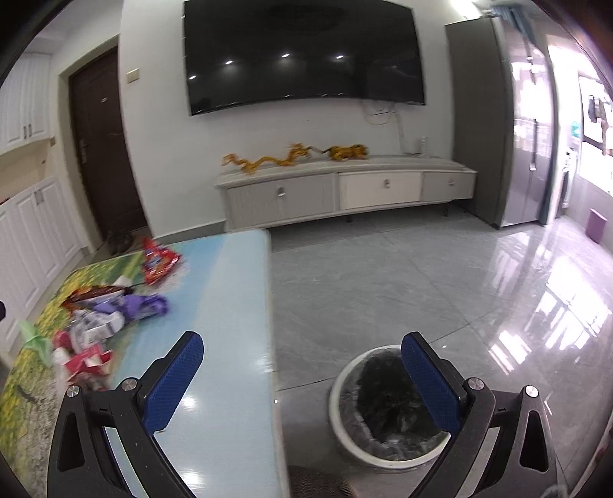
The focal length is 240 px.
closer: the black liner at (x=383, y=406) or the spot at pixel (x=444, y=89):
The black liner at (x=383, y=406)
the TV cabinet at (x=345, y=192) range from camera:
50.3 inches
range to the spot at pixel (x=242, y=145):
49.8 inches
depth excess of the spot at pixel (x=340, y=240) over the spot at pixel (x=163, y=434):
46.5 inches
